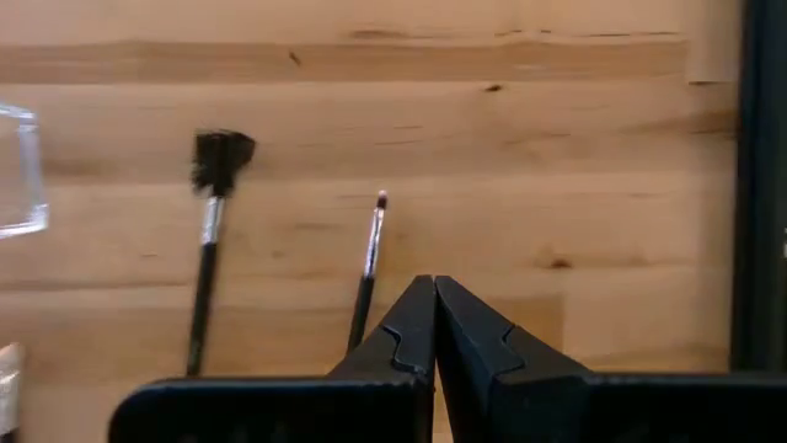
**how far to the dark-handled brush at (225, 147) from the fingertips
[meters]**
0.123

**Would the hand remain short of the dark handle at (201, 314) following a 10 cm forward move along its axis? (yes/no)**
no

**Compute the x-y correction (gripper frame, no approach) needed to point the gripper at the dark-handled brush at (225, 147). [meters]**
0.089 to the left; 0.025 up

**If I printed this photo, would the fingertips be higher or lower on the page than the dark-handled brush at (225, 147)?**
lower

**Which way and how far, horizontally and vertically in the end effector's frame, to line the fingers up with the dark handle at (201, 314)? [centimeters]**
10.2 to the left; 4.7 down

